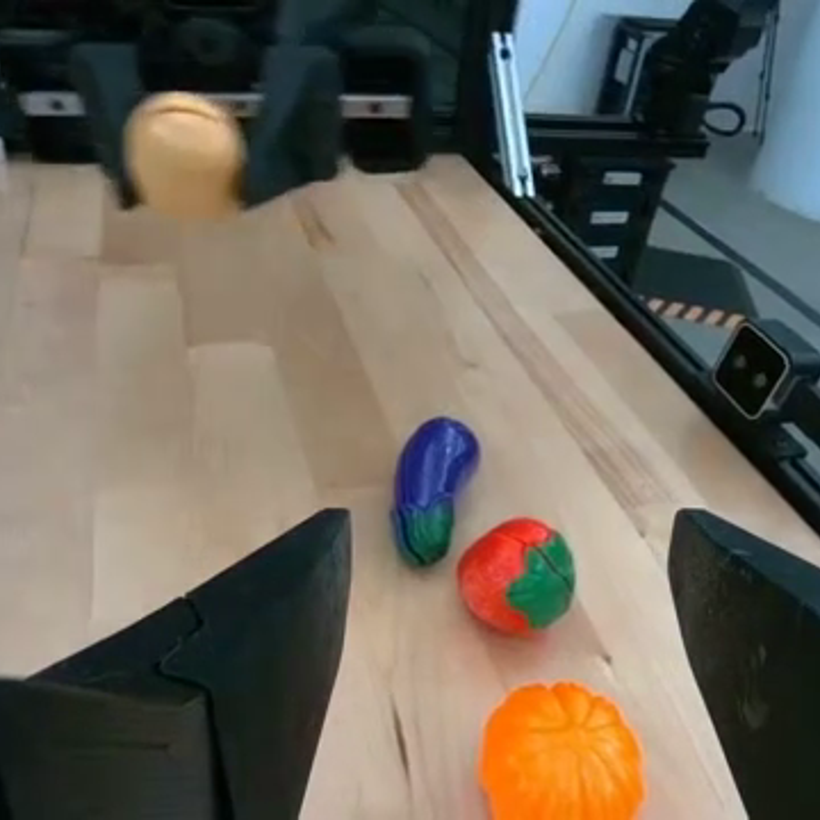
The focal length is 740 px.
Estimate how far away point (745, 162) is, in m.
3.44
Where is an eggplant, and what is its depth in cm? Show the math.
Position in the image: (440, 452)
Opposite edges: (394, 478), (457, 500)
Apparent size = √((457 − 394)² + (500 − 478)²) = 67 px
Real size ≈ 3.0 cm
Distance from the camera = focal length × real size ÷ apparent size = 740 × 3.0 ÷ 67 = 33.1 cm
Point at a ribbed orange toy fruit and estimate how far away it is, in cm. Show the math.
Position in the image: (561, 748)
Opposite edges: (481, 751), (641, 751)
Apparent size = 641 − 481 = 160 px
Real size ≈ 4.9 cm
Distance from the camera = focal length × real size ÷ apparent size = 740 × 4.9 ÷ 160 = 22.7 cm
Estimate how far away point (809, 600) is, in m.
0.07
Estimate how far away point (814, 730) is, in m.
0.07
